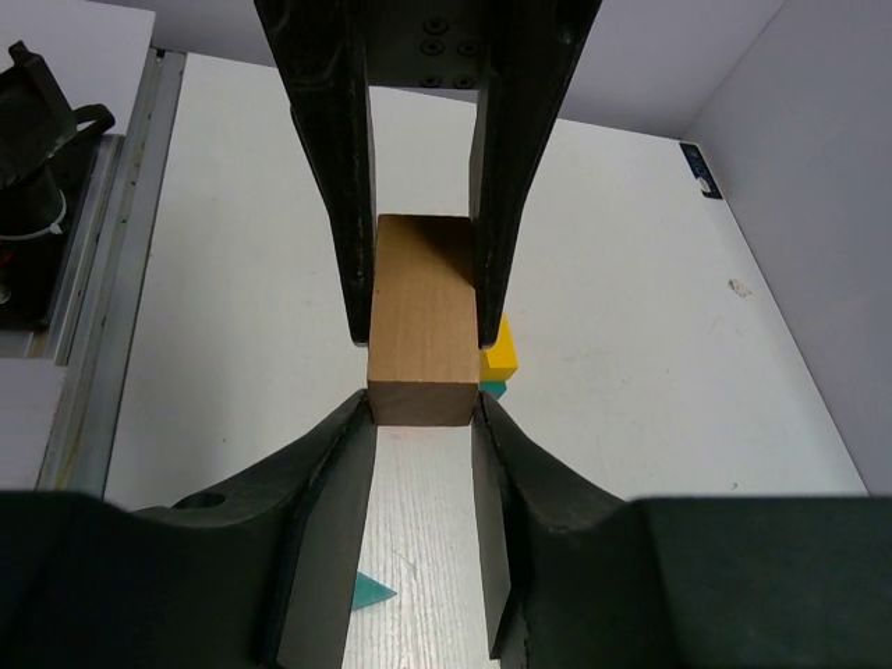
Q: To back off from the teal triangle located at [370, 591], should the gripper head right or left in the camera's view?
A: right
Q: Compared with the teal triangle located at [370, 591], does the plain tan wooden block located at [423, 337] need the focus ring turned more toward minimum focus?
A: yes
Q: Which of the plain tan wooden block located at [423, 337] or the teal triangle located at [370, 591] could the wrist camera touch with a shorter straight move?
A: the plain tan wooden block
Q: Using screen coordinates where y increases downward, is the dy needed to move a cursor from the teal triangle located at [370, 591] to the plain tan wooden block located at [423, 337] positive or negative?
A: negative
